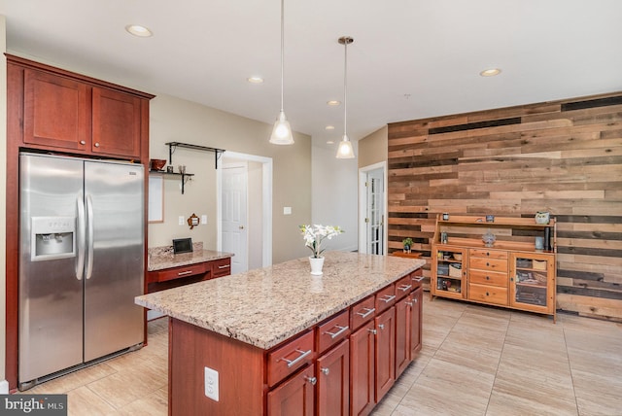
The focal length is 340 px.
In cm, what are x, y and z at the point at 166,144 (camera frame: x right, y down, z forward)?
(-166, -73, 387)

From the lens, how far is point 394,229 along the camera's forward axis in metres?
5.30

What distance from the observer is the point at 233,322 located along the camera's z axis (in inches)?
56.7

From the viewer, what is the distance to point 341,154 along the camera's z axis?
112 inches

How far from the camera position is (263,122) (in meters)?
5.16

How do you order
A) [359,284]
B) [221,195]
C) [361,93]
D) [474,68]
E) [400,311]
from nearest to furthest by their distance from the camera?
[359,284], [400,311], [474,68], [361,93], [221,195]

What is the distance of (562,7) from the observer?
212 centimetres

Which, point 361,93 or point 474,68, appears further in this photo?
point 361,93

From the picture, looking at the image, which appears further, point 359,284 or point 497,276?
point 497,276

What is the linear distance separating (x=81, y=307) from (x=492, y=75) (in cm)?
417

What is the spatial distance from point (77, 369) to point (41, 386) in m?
0.25

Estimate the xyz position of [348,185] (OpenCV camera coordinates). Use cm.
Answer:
(96, -59, 866)

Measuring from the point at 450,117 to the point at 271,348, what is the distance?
14.6 ft

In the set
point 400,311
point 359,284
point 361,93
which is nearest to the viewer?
point 359,284

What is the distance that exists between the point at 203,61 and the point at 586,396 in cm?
397

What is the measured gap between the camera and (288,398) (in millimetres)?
1441

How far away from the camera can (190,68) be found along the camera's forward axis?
3.10 meters

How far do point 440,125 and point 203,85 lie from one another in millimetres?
3285

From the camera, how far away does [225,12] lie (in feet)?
7.22

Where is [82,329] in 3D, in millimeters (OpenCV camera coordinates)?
(-1826, 965, 2686)

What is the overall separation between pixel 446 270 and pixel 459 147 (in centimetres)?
173

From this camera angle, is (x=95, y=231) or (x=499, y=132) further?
(x=499, y=132)

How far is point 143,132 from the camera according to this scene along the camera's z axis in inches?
122
